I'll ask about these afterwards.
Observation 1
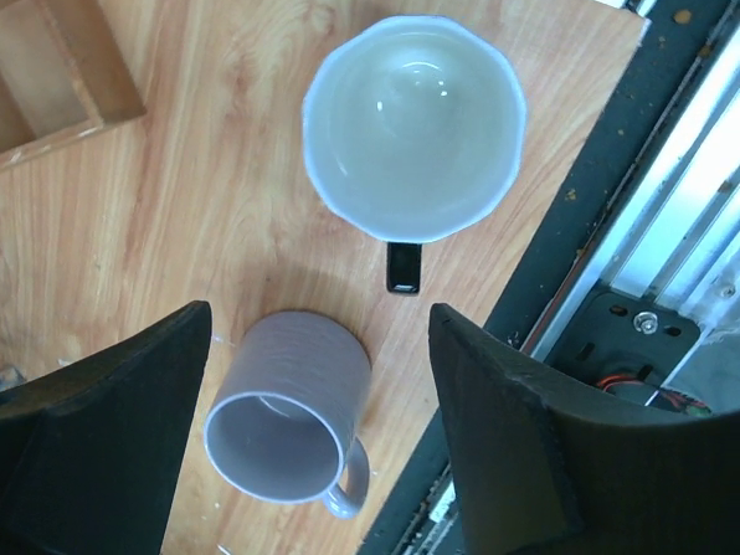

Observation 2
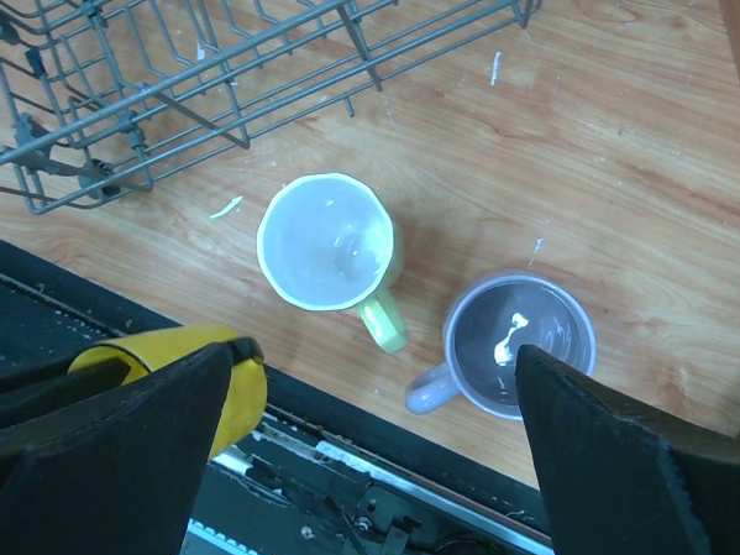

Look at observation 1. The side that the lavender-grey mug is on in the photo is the left.
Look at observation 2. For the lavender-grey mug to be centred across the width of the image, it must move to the left.
